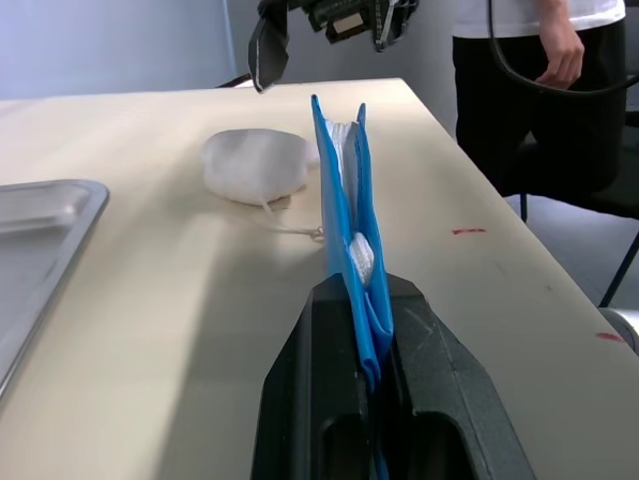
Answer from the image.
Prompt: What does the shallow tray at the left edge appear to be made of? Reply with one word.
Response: Metal

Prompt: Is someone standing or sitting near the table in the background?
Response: Yes, part of a person is visible beyond the table at the upper right.

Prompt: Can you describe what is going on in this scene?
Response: A black gripper is holding a thin, folded blue item with something white inside it above a pale tabletop. A small white pouch-like object with a string lies behind it, and a silvery tray sits to the left. Another dark mechanical arm hangs at the top, and a person in dark trousers is partly visible at the upper right.

Prompt: Which one's nearer, the person at (560, 53) or the small white crumpled bag at (254, 165)?
Response: the small white crumpled bag

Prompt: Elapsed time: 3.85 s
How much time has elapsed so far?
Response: 3.85 seconds

